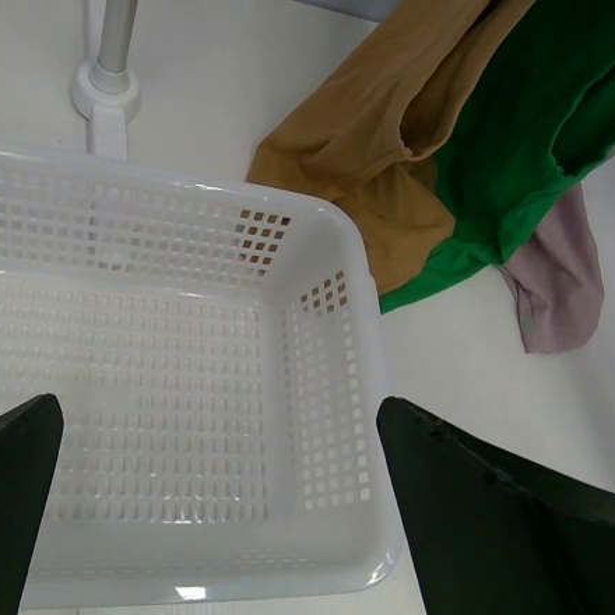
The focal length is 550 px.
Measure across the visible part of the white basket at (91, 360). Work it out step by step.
Actual size ≈ 26.3 cm
Edge pixels: (91, 157), (91, 604)
Apparent size = 604 − 157 = 447 px
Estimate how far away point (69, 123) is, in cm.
48.9
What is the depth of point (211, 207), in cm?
38.5
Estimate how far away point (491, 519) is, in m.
0.090
